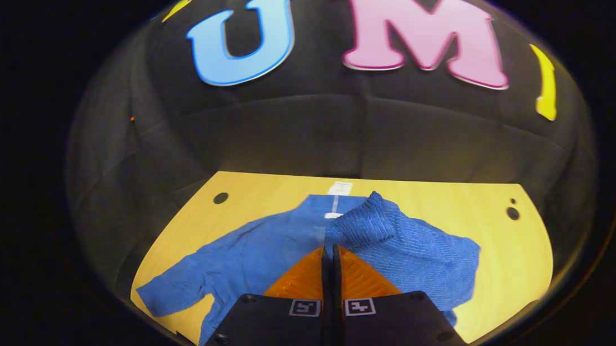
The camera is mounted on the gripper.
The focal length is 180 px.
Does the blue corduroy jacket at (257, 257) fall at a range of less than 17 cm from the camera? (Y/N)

N

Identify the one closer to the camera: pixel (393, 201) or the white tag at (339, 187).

Pixel (393, 201)

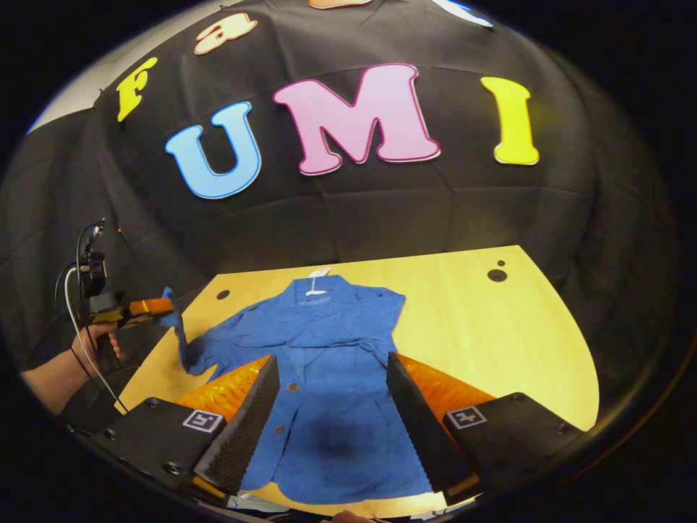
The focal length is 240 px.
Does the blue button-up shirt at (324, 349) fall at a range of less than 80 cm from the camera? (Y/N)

Y

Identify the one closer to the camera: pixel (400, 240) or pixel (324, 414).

Pixel (324, 414)

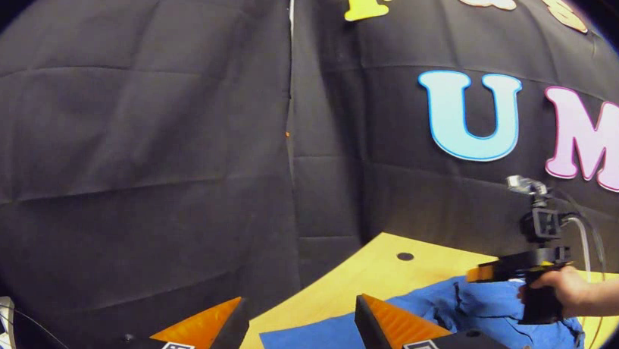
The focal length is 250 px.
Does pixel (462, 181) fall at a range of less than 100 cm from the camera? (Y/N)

Y

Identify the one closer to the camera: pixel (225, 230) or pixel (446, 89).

Pixel (446, 89)

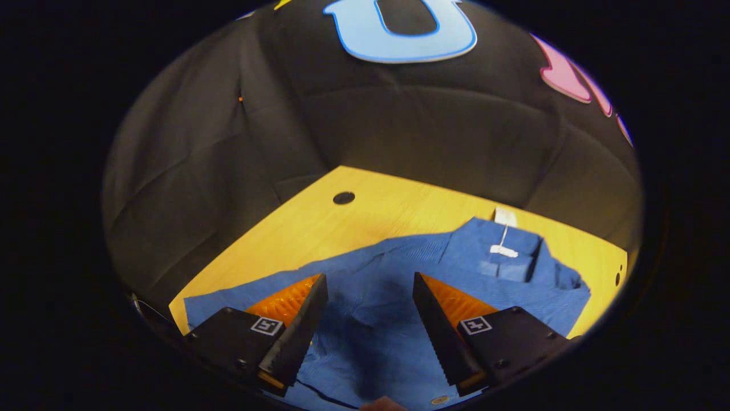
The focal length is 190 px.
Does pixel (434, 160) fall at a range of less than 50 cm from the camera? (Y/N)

Y

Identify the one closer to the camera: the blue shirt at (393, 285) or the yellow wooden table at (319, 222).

The blue shirt

